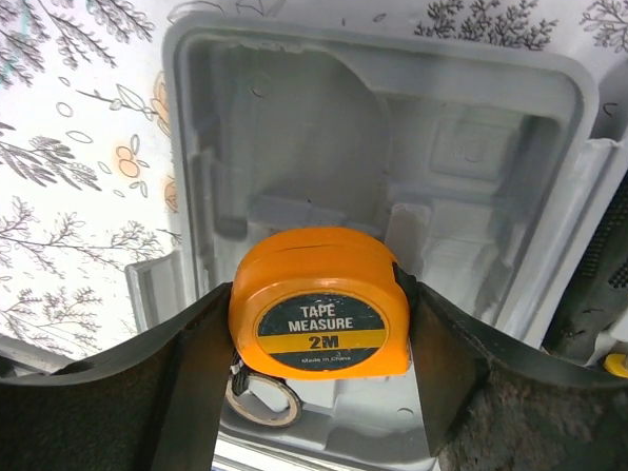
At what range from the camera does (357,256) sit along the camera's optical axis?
12.0 cm

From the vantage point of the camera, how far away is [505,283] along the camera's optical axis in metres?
0.140

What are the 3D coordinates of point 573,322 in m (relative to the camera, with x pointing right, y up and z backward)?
(0.087, -0.029, -0.134)

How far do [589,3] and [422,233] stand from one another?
79 mm

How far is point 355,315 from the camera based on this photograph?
120mm

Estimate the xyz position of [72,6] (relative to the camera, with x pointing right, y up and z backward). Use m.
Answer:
(-0.083, 0.079, -0.144)

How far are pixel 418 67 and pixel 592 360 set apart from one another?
125mm

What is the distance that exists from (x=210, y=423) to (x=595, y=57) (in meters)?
0.150

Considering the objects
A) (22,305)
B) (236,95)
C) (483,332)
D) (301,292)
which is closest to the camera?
(483,332)

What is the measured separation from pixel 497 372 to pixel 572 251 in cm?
7.2

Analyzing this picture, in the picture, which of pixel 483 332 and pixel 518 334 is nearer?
pixel 483 332

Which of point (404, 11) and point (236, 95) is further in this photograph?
point (236, 95)

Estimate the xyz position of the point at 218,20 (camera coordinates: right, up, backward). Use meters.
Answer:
(-0.026, 0.060, -0.115)

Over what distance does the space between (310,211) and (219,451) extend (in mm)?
204

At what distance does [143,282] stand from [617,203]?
6.03 inches

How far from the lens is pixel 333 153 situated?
0.472ft

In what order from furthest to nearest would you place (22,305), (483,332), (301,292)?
(22,305), (301,292), (483,332)

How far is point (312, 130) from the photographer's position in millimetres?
142

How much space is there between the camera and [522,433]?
0.061 metres

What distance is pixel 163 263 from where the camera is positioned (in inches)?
6.06

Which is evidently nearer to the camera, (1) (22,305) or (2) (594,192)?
(2) (594,192)

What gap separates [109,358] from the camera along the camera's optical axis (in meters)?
0.082

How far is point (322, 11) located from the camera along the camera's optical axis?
127 millimetres
